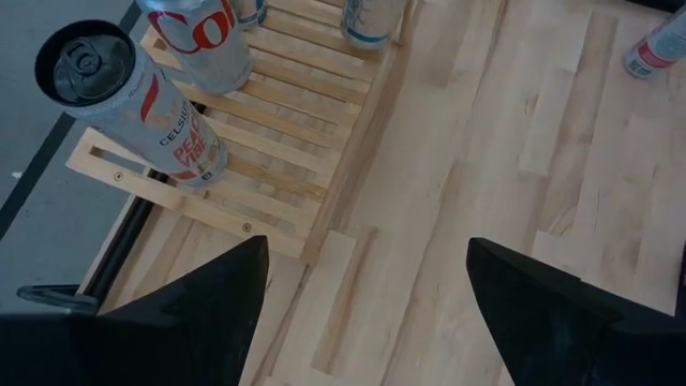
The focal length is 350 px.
Looking at a see-through print of this image from behind, is the Red Bull can located at (249, 19) to the right or left of the silver can located at (370, 17)?
right
To place a cup beside the Red Bull can located at (249, 19) on the side away from the silver can located at (370, 17), should it go right or left of the Red Bull can located at (249, 19) in the image?
left
